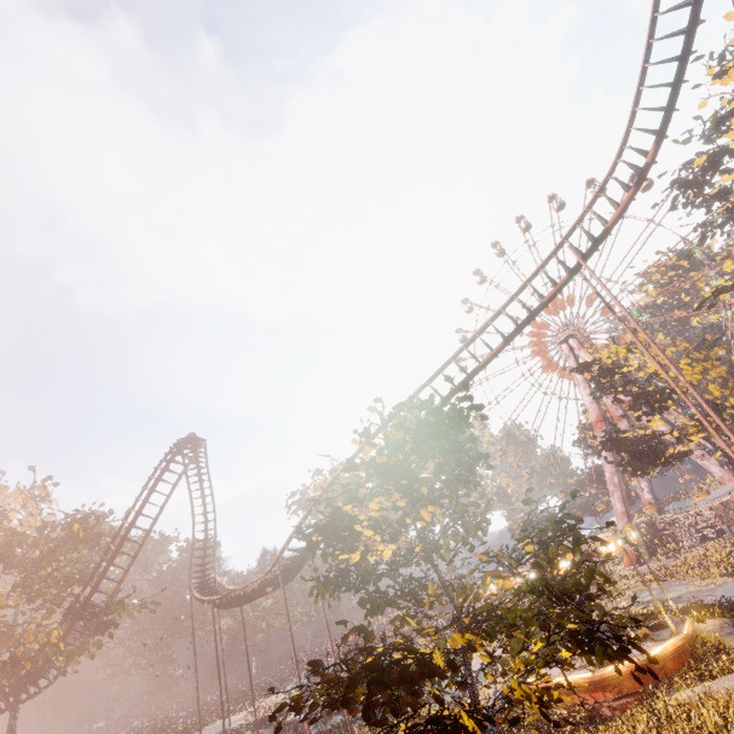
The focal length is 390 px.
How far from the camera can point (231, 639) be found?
210 ft

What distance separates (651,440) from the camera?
33.1 meters

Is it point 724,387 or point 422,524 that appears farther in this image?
point 724,387

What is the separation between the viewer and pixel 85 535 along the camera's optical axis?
103ft

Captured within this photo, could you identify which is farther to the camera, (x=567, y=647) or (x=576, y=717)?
(x=576, y=717)

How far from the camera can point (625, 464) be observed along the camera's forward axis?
32471 millimetres

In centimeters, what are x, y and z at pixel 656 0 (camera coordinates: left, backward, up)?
(-1133, -1517, 1437)

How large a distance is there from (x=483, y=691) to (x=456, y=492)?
22281mm

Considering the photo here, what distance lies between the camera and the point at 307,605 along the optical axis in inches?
3160

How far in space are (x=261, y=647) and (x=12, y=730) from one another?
46.6 metres

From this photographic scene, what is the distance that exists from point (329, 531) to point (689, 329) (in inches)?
3553

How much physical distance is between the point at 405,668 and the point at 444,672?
477 mm

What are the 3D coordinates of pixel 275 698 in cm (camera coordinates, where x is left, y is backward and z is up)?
(955, -4028, -3429)

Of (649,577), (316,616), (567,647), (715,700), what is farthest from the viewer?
(316,616)

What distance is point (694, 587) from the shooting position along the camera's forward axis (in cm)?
2907

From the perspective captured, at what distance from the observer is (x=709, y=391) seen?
1208 inches

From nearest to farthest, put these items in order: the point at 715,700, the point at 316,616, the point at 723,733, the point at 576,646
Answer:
the point at 576,646 < the point at 723,733 < the point at 715,700 < the point at 316,616

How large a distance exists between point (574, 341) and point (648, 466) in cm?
2220

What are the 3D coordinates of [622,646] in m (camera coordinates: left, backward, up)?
(-3.27, -5.05, -3.59)

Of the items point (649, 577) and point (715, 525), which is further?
point (715, 525)

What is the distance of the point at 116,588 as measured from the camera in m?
27.5

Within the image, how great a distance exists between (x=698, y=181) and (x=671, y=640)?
120 ft

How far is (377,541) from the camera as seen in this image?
6.53m
